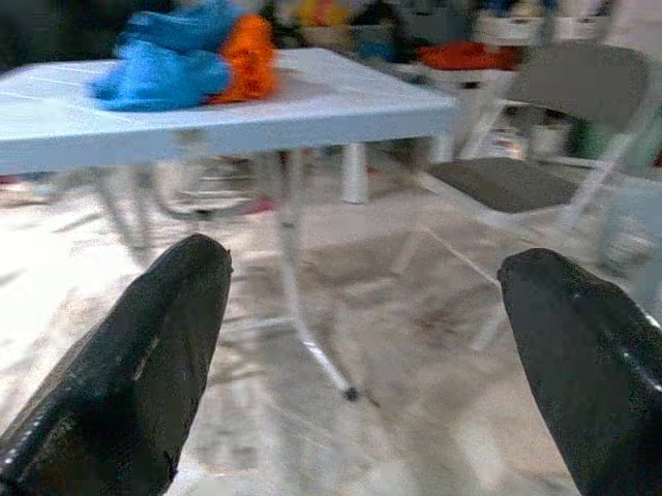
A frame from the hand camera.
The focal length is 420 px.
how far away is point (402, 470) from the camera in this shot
87 centimetres.
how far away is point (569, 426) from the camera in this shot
8 centimetres.
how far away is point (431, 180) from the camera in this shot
117 centimetres.
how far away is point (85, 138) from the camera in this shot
48 centimetres.
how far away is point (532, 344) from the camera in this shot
9 centimetres.
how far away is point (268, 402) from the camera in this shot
101 centimetres.
